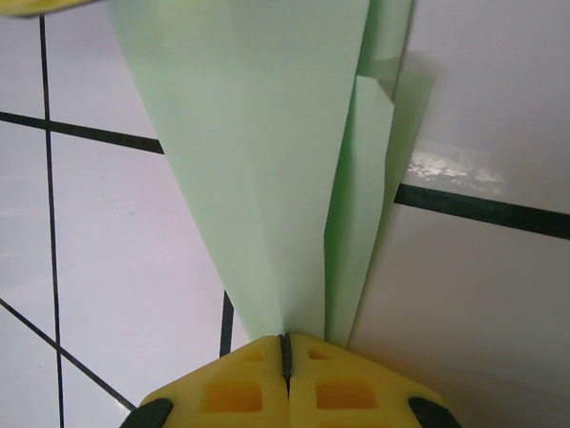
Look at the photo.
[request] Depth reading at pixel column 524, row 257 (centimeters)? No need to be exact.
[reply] Roughly 6cm from the viewpoint.
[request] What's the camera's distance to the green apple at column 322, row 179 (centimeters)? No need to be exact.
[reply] This photo doesn't show any green apple.
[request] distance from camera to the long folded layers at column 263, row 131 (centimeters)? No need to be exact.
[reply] Close to 8cm.
